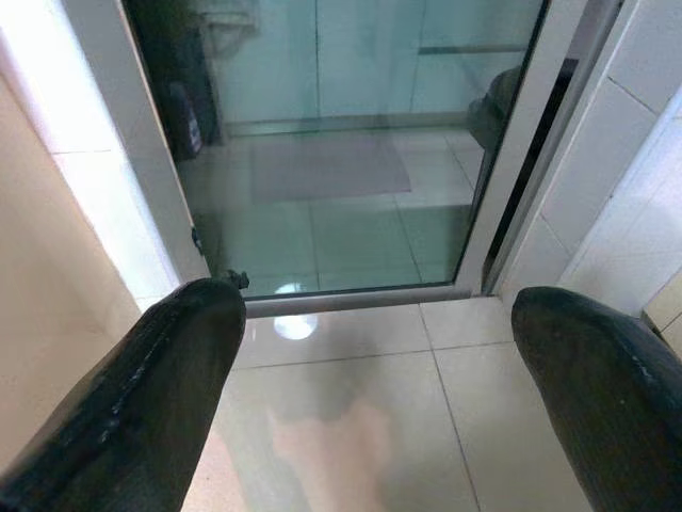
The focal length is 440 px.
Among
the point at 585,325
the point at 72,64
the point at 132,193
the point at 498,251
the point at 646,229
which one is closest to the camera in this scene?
the point at 585,325

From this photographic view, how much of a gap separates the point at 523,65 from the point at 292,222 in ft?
1.691

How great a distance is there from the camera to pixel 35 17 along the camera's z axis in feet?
1.363

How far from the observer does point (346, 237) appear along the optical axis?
95.8 cm

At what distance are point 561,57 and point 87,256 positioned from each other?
0.738 m

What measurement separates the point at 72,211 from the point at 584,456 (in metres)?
0.596

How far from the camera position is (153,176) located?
1.937ft

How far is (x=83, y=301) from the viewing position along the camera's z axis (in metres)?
0.545

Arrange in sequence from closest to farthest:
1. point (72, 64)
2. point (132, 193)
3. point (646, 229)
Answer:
point (72, 64) → point (132, 193) → point (646, 229)

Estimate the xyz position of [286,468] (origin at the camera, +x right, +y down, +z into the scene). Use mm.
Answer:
(-108, 390, 800)

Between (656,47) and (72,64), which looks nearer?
(72,64)

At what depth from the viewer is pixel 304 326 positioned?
99.3 centimetres

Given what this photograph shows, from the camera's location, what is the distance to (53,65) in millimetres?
447

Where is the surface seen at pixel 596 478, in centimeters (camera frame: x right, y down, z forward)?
(4.2, 3.7, 7.2)

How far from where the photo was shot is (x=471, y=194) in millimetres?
892

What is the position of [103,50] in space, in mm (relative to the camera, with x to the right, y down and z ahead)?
(-253, -218, 451)

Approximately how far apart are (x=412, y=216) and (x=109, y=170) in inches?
23.28

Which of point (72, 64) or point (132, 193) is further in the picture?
point (132, 193)

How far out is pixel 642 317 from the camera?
3.178 feet

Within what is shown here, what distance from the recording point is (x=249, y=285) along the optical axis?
3.385 feet

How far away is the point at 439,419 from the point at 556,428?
844 mm

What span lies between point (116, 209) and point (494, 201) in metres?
0.679

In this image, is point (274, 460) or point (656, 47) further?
point (274, 460)
